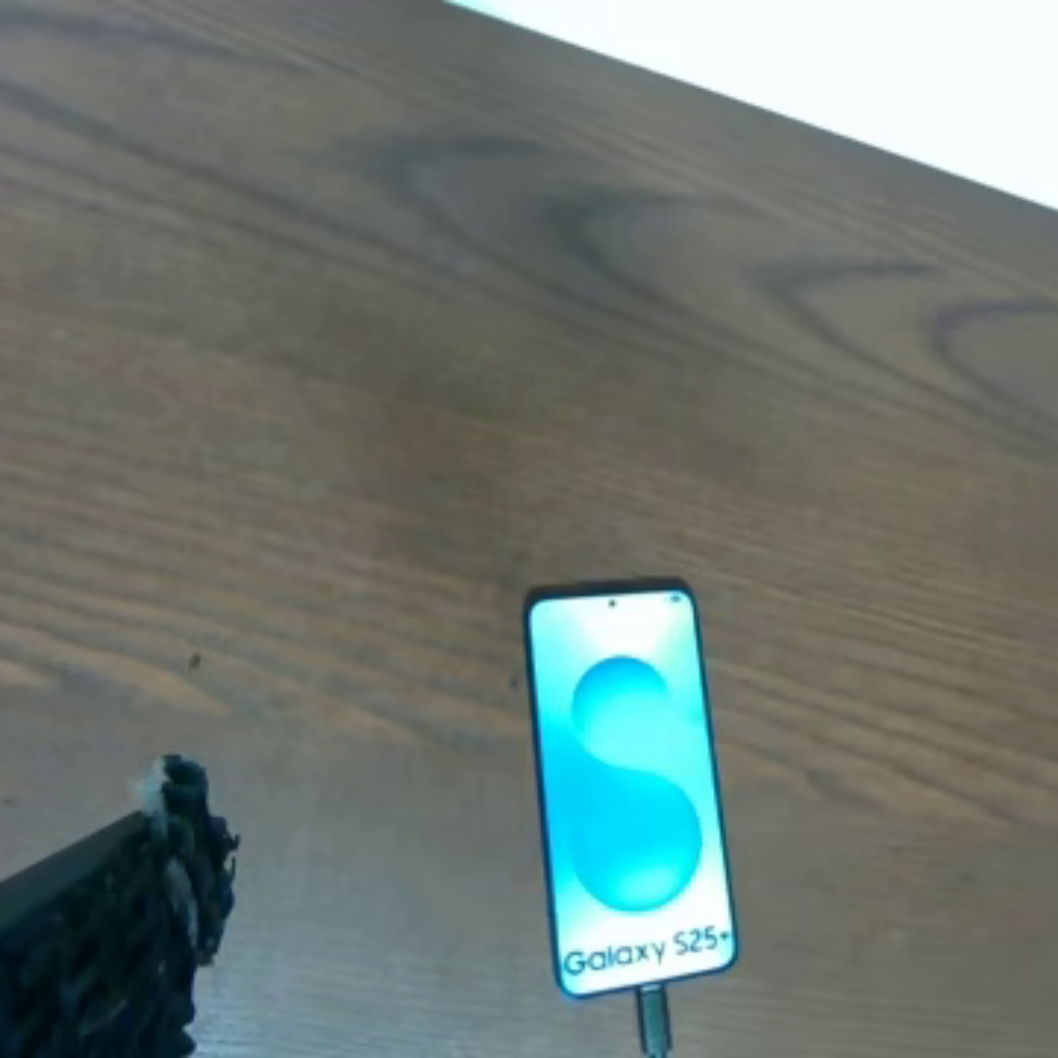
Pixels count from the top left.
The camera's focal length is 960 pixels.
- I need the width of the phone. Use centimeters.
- Roughly 7.4 cm.
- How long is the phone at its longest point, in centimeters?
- Roughly 16.2 cm.
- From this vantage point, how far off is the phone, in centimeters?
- The depth is 38.3 cm.
